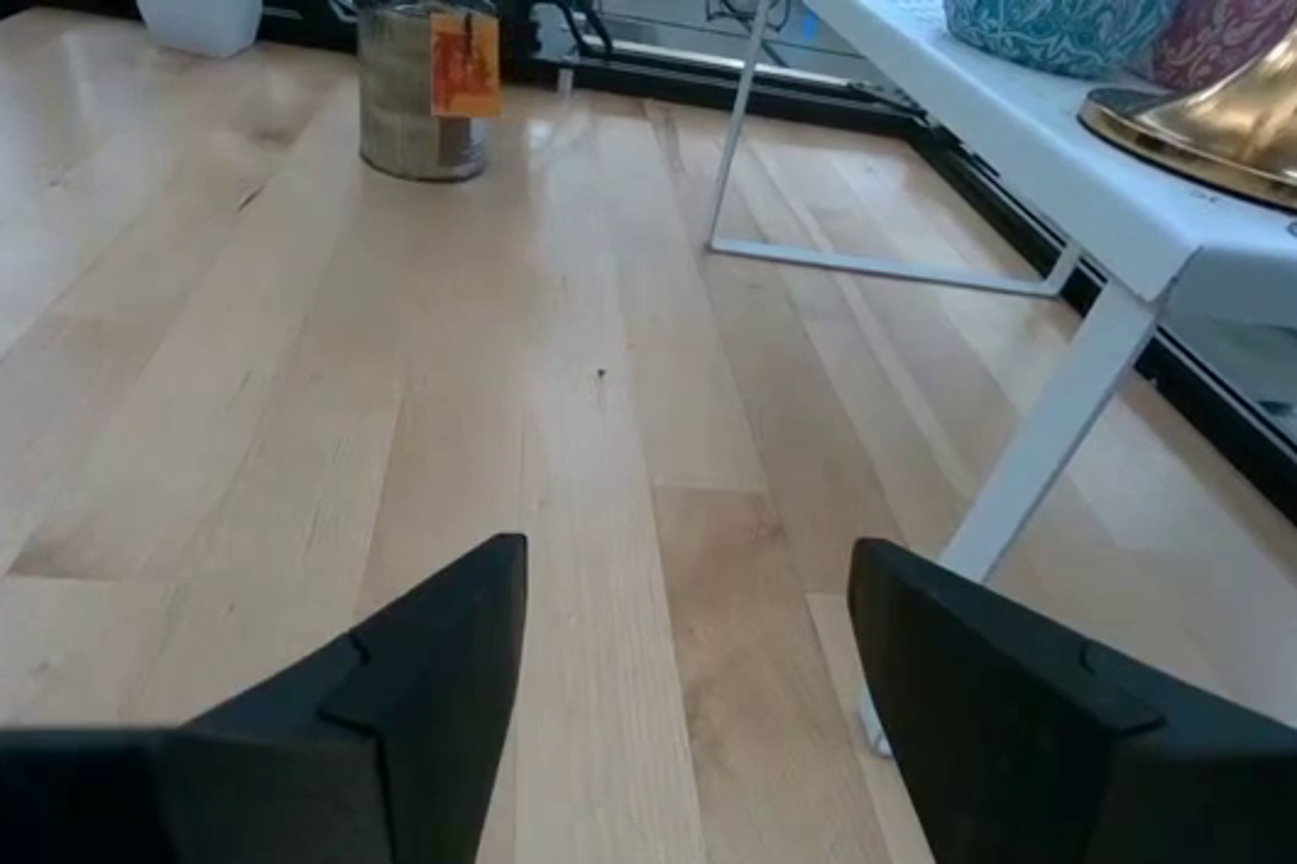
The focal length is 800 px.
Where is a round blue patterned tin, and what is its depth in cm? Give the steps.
Location: (1080, 47)
Edges: (962, 39), (1153, 39)
Span in pixels = 1153 - 962 = 191 px
Real span ~ 5.0 cm
Depth = focal length * real span / span in pixels = 800 * 5.0 / 191 = 20.9 cm
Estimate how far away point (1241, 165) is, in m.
0.15
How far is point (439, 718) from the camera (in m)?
0.07
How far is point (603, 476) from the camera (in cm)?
28.8
